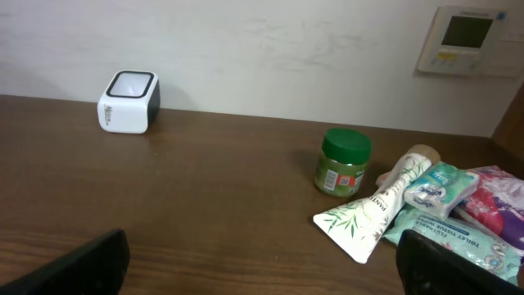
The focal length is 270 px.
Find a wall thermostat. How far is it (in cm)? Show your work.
Position in the image: (464, 35)
Endpoints: (427, 37), (496, 43)
Span in the image = √((496 − 427)² + (43 − 37)²) = 69 px
Real span ≈ 14.4 cm
Depth = focal length × real span / span in the image = 270 × 14.4 / 69 = 56.3 cm
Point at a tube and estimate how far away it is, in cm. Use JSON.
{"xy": [354, 224], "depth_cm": 31.2}
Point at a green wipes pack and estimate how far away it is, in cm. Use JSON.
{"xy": [483, 250], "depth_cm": 27.7}
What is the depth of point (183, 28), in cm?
54.9
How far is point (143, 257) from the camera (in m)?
0.280
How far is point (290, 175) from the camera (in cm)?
43.3
